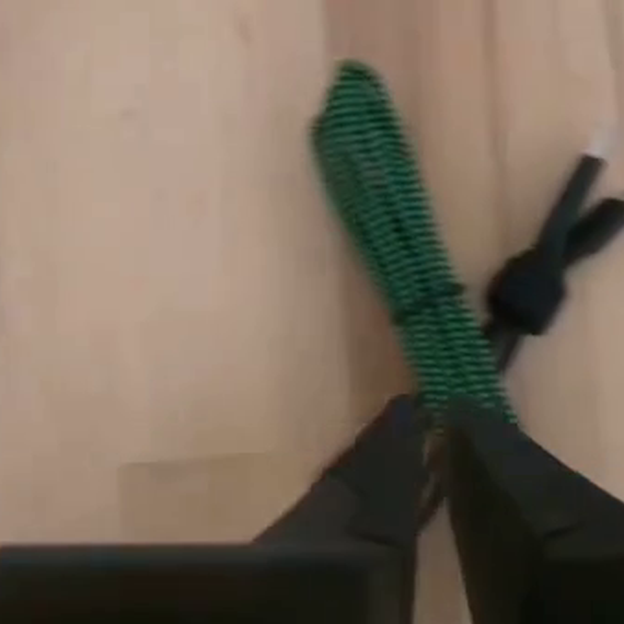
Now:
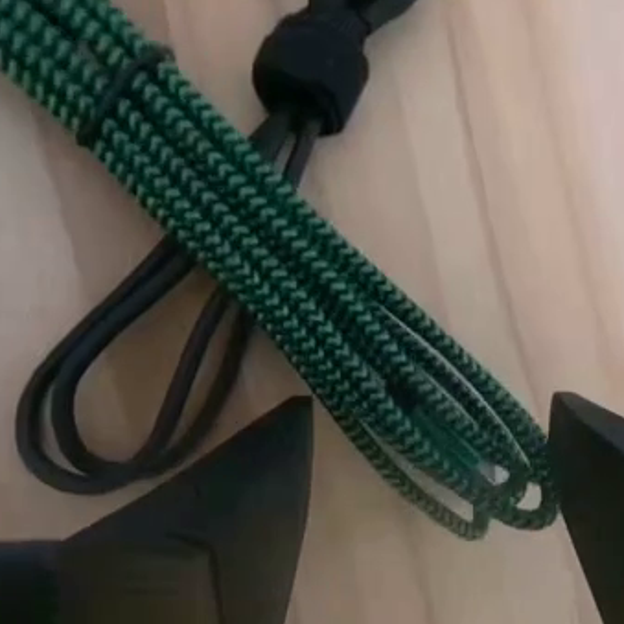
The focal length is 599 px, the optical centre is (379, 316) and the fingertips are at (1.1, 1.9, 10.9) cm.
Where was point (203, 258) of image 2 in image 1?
[435, 416]
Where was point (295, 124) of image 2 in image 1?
[511, 327]
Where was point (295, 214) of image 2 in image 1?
[494, 395]
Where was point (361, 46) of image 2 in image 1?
[560, 279]
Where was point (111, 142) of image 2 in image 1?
[409, 328]
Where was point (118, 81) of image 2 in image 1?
[429, 295]
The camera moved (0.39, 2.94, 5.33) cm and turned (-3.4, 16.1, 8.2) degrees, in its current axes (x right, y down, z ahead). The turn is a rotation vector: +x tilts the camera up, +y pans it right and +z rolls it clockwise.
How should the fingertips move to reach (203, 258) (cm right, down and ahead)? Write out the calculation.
In image 1: (435, 416)
Lens distortion: small
Corrected for the turn = (435, 416) rotated by (3.4, -16.1, -8.2) degrees = (277, 384)
Parallax in y = 384 − 258 = 126 px
Pixels from centre = 384 − 316 = 68 px
Depth = (focal length × move down − pixels from centre × move ahead) / parallax = (599 × 2.94 − 68 × 5.33) / 126 = (1761.06 − 362.44) / 126 = 1398.62 / 126 = 11.1 cm
Right of the camera = (x − centre x) × depth / focal length = (203 − 379) × 11.1 / 599 = -3.3 cm
Down from the camera = (y − centre y) × depth / focal length = (258 − 316) × 11.1 / 599 = -1.1 cm
Offset = (right, down, depth) − fingertips = (-3.3, -1.1, 11.1) − (1.1, 1.9, 10.9) = (-4.4, -3.0, 0.2) cm
Would the fingertips close on that exact spot? no
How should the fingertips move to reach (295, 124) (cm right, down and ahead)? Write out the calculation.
In image 1: (511, 327)
Lens distortion: small
Corrected for the turn = (511, 327) rotated by (3.4, -16.1, -8.2) degrees = (339, 285)
Parallax in y = 285 − 124 = 161 px
Pixels from centre = 285 − 316 = -31 px
Depth = (focal length × move down − pixels from centre × move ahead) / parallax = (599 × 2.94 − (-31) × 5.33) / 161 = (1761.06 − (-165.23)) / 161 = 1926.29 / 161 = 12.0 cm
Right of the camera = (x − centre x) × depth / focal length = (295 − 379) × 12.0 / 599 = -1.7 cm
Down from the camera = (y − centre y) × depth / focal length = (124 − 316) × 12.0 / 599 = -3.8 cm
Offset = (right, down, depth) − fingertips = (-1.7, -3.8, 12.0) − (1.1, 1.9, 10.9) = (-2.8, -5.7, 1.1) cm
Would the fingertips close on that exact spot? no
